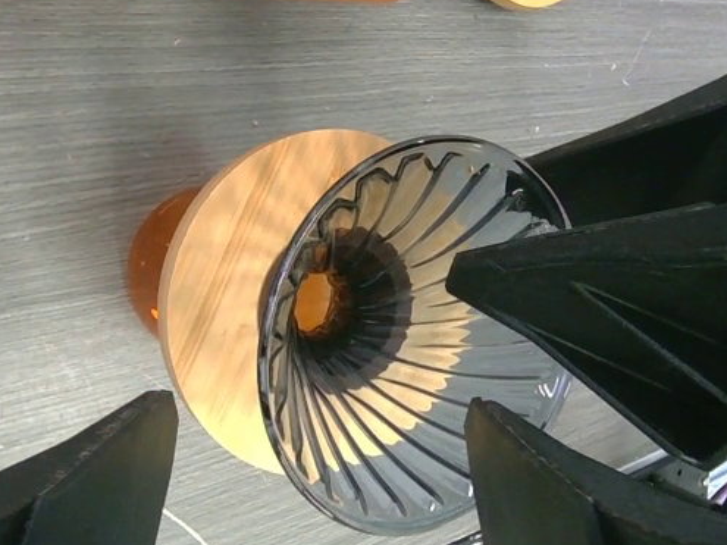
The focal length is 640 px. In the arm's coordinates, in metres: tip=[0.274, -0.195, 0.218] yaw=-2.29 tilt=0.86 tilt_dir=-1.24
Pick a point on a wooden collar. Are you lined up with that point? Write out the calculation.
Wooden collar: pixel (226, 293)
Spot straight below the gripper: (223, 366)
Error right in the picture ≈ 0.001 m
Error up in the picture ≈ 0.023 m
Picture right, in the arm's axes = (cos(yaw), sin(yaw)) = (cos(-2.29), sin(-2.29)) = (-0.659, -0.752)
Picture up, in the arm's axes = (-sin(yaw), cos(yaw)) = (0.752, -0.659)
Move = error right × picture right + error up × picture up = 0.001 × (-0.659, -0.752) + 0.023 × (0.752, -0.659) = (0.017, -0.016) m
Target = tip + move = (0.274, -0.195) + (0.017, -0.016) = (0.291, -0.211) m
Distance to move = √(0.017² + (-0.016)²) = 0.023 m
Lined up (within 0.02 m)? 0.023 ≥ 0.02, so no
